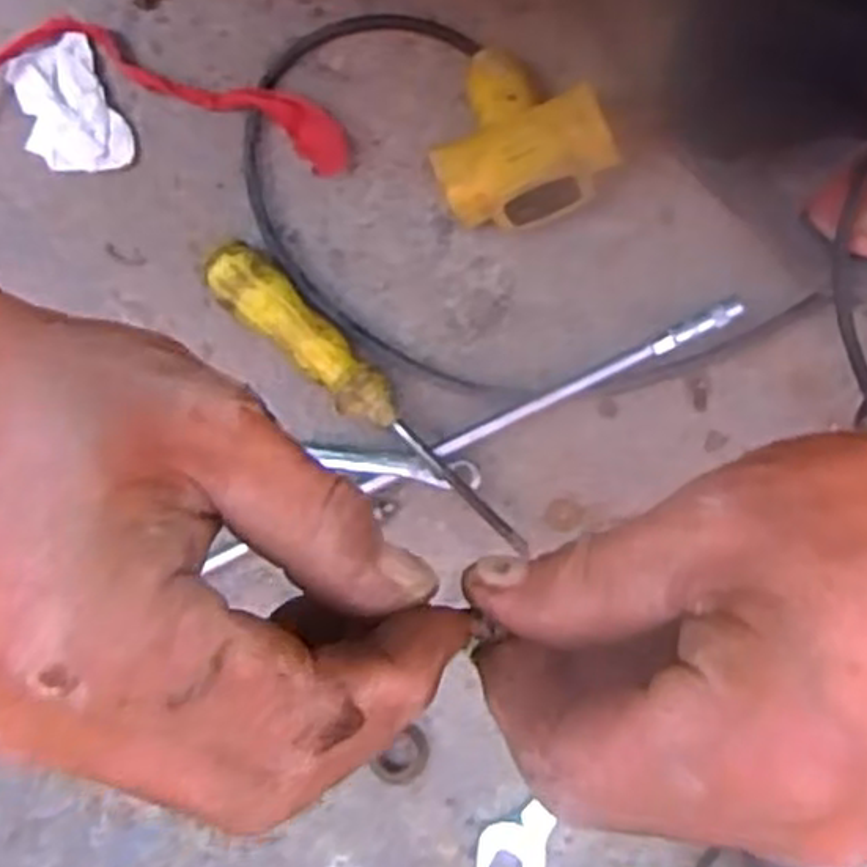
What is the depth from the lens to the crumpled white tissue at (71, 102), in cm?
52.1
